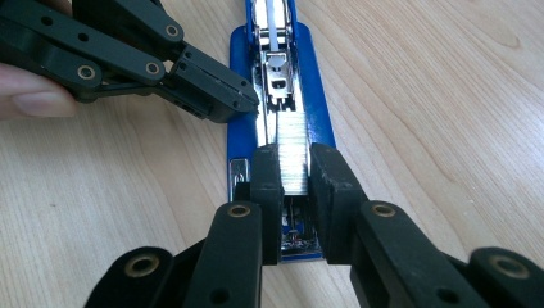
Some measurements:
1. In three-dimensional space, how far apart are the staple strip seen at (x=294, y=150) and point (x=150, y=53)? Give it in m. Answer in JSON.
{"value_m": 0.078}
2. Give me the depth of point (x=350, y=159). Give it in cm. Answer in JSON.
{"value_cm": 15.3}
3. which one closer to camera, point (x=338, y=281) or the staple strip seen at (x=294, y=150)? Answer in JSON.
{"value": "staple strip seen at (x=294, y=150)"}
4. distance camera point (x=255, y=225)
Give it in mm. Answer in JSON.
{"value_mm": 62}
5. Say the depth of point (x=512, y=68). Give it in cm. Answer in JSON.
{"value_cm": 17.2}
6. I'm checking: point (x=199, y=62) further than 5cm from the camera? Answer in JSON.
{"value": true}
